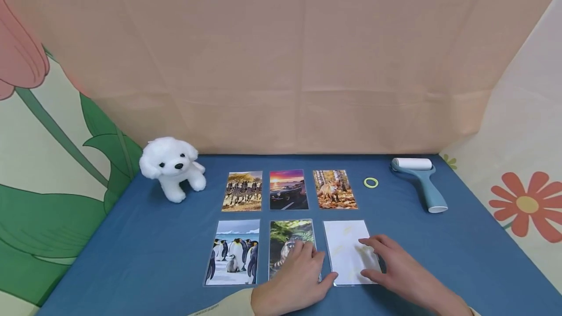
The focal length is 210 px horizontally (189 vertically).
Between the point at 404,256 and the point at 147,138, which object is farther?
the point at 147,138

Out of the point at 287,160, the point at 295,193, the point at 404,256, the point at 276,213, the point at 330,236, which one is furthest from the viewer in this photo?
the point at 287,160

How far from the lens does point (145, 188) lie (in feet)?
2.000

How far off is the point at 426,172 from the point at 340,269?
0.407 metres

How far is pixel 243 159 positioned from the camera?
2.288ft

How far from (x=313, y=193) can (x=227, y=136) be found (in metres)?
0.315

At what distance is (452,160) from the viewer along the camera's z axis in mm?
691

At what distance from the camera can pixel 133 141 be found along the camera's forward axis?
0.645m

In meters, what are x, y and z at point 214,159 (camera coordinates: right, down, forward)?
(-0.233, 0.007, 0.690)

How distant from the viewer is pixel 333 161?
0.710 metres

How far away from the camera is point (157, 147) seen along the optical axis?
1.531 ft

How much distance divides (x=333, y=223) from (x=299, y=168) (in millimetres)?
226

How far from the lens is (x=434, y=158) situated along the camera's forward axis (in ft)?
2.404

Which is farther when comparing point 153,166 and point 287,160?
point 287,160

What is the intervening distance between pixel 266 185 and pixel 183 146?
255 millimetres

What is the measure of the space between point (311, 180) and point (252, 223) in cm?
22.4

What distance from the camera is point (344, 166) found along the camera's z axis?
693mm

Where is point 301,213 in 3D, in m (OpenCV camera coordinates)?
(0.044, 0.163, 0.549)

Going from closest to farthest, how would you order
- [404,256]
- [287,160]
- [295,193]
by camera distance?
1. [404,256]
2. [295,193]
3. [287,160]

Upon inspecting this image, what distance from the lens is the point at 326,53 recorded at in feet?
1.487

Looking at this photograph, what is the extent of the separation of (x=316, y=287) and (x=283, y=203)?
0.249 m

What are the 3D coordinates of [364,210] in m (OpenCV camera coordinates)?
(0.215, 0.156, 0.562)

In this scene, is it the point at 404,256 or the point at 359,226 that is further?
the point at 359,226
